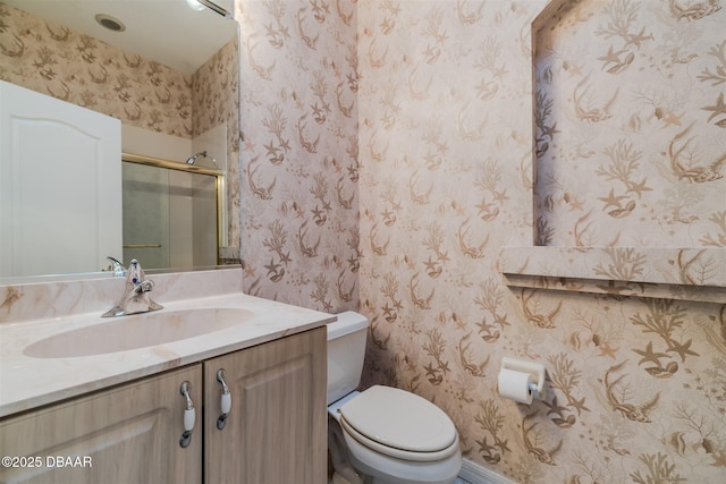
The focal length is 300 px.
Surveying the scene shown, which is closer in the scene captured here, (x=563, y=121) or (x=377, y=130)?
(x=563, y=121)

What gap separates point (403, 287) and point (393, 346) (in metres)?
0.32

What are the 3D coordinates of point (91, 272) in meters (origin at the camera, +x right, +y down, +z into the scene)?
(-0.80, 0.09, 0.88)

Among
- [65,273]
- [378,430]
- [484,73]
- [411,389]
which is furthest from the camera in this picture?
[411,389]

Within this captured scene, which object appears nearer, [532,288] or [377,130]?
[532,288]

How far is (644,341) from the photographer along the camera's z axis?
95cm

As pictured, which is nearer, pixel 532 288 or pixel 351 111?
pixel 532 288

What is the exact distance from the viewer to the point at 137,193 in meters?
0.97

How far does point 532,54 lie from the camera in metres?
1.12

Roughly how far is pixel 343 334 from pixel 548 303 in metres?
0.81

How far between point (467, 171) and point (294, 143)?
2.54 feet

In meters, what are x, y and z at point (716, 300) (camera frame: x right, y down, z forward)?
(0.99, 0.16, 0.84)

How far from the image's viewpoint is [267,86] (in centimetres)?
126

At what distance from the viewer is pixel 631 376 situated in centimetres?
97

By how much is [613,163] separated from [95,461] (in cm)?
152

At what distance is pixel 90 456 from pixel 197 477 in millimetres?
200

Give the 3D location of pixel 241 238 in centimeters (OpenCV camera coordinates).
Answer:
(-48, -1, 118)

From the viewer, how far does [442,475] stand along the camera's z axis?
3.06 feet

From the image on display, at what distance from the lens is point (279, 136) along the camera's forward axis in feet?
4.26

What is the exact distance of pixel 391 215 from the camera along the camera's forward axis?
1.54 m

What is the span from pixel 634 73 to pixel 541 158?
1.15 feet

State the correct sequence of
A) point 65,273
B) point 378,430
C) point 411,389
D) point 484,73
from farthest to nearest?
point 411,389 > point 484,73 > point 378,430 > point 65,273

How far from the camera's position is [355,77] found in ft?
5.46
